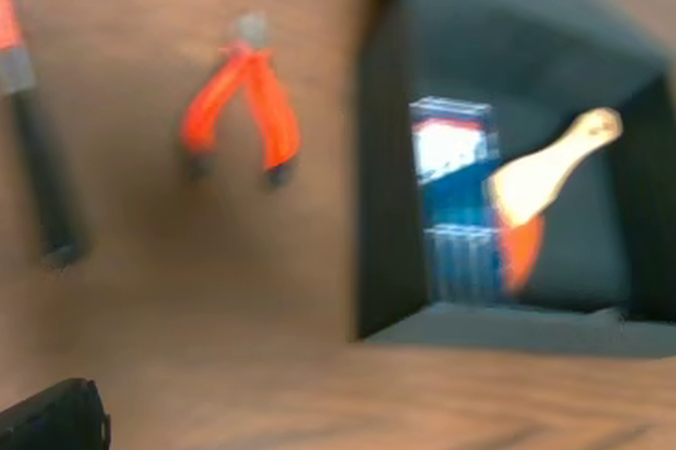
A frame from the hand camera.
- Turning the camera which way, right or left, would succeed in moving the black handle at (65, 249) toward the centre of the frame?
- Left
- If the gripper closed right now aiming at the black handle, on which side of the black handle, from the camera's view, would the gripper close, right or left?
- Right
